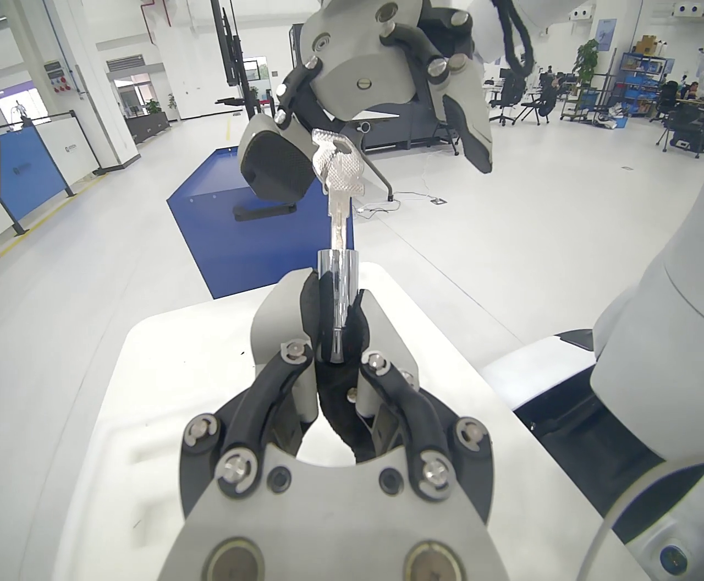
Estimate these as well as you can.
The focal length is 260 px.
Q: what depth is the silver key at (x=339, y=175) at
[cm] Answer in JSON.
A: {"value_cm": 11.8}
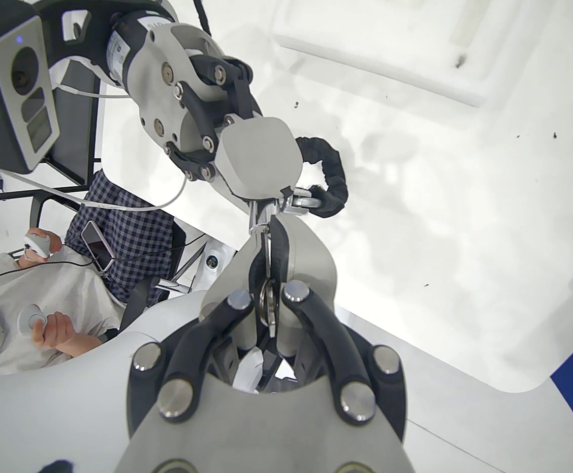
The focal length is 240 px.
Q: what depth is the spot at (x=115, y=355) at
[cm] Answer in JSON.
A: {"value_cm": 30.8}
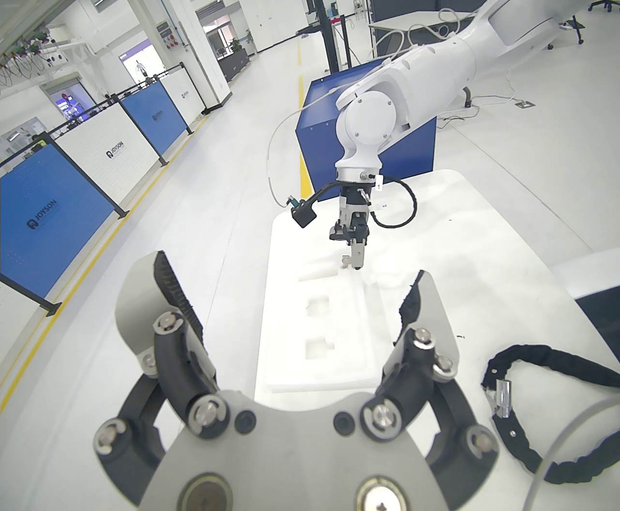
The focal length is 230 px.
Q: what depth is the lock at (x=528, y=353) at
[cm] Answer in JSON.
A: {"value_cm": 34.5}
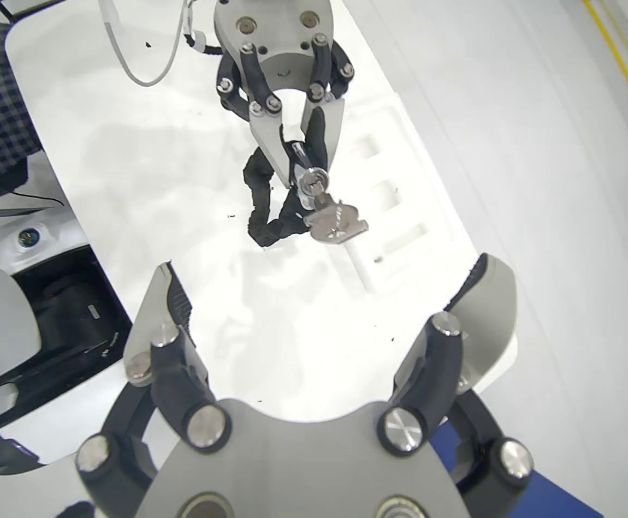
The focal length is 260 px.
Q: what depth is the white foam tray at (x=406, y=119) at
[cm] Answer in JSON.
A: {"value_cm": 46.3}
